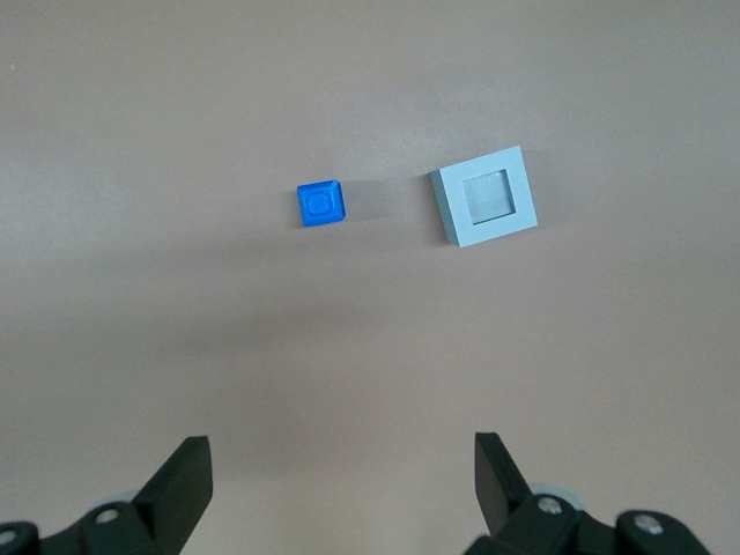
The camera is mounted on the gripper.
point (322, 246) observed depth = 57.4 cm
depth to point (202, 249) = 57.2 cm
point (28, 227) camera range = 56.3 cm
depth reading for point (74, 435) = 61.0 cm
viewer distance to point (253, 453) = 61.7 cm
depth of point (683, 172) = 56.3 cm
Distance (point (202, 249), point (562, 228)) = 46.4 cm
